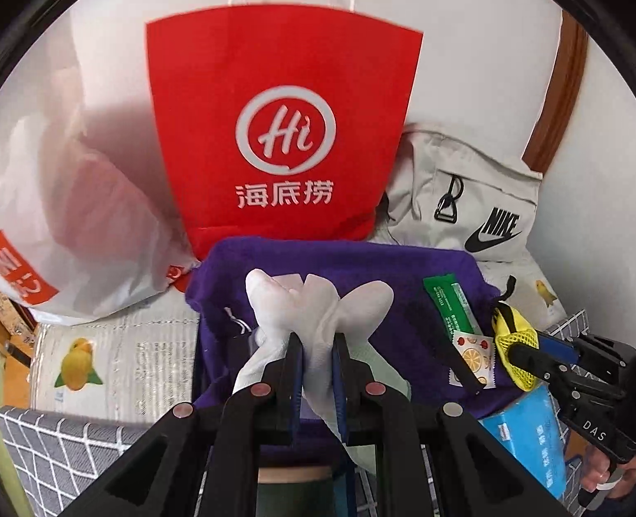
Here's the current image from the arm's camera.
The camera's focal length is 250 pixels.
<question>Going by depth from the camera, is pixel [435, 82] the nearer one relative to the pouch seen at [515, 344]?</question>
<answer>no</answer>
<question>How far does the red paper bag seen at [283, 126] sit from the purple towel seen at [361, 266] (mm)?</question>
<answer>The distance is about 181 millimeters.</answer>
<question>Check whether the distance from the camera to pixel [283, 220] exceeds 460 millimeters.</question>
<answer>no</answer>
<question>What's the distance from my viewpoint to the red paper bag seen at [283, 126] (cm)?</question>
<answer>It's about 19.2 centimeters away.</answer>
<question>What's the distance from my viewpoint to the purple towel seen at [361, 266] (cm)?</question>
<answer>Approximately 30.0 centimeters.</answer>
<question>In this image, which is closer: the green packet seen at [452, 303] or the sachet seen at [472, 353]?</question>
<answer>It looks like the sachet is nearer.</answer>
